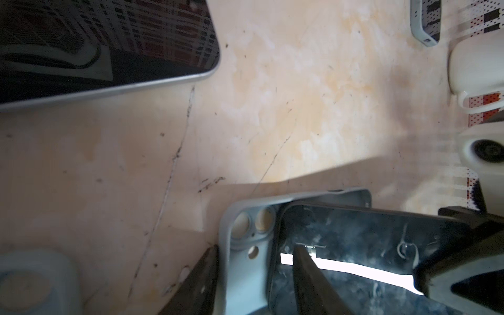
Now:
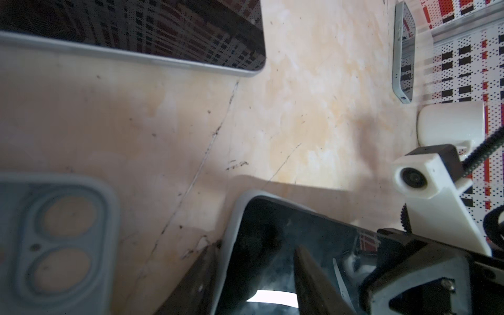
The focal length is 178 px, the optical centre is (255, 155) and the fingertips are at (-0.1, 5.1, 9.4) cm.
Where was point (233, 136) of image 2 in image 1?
[200, 152]
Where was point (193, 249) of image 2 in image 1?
[175, 282]
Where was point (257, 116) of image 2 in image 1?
[226, 121]
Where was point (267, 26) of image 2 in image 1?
[222, 3]
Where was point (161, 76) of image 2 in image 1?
[90, 111]
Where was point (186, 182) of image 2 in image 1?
[151, 219]
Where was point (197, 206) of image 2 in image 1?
[170, 240]
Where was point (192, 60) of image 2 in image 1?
[118, 86]
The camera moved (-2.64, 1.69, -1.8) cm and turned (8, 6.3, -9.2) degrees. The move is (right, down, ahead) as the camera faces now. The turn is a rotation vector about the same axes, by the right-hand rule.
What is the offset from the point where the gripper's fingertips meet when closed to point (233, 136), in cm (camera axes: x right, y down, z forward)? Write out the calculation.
In image 1: (200, 152)
Lens distortion: small
Corrected for the turn = (200, 152) rotated by (-8, -6.3, 9.2) degrees = (177, 166)
Parallax in x = 177 - 233 = -56 px
Pixels from centre = 177 - 255 = -78 px
Depth = (focal length × move right - pixels from centre × move ahead) / parallax = (178 × (-2.64) - (-78) × (-1.8)) / (-56) = (-469.92 - 140.4) / (-56) = -610.32 / (-56) = 10.9 cm
Right of the camera = (x - centre x) × depth / focal length = (233 - 255) × 10.9 / 178 = -1.3 cm
Down from the camera = (y - centre y) × depth / focal length = (136 - 155) × 10.9 / 178 = -1.2 cm
Offset = (right, down, depth) - fingertips = (-1.3, -1.2, 10.9) - (-0.1, 5.1, 9.4) = (-1.2, -6.3, 1.5) cm
Would closing now pinch that exact spot? no
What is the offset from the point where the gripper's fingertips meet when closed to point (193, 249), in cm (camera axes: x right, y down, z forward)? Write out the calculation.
In image 1: (175, 282)
Lens distortion: small
Corrected for the turn = (175, 282) rotated by (-8, -6.3, 9.2) degrees = (112, 315)
Parallax in x = 112 - 193 = -81 px
Pixels from centre = 112 - 255 = -143 px
Depth = (focal length × move right - pixels from centre × move ahead) / parallax = (178 × (-2.64) - (-143) × (-1.8)) / (-81) = (-469.92 - 257.4) / (-81) = -727.32 / (-81) = 9.0 cm
Right of the camera ≈ -3.2 cm
Down from the camera ≈ 4.5 cm
Offset = (right, down, depth) - fingertips = (-3.2, 4.5, 9.0) - (-0.1, 5.1, 9.4) = (-3.1, -0.6, -0.4) cm
Would closing now pinch that exact spot? maybe
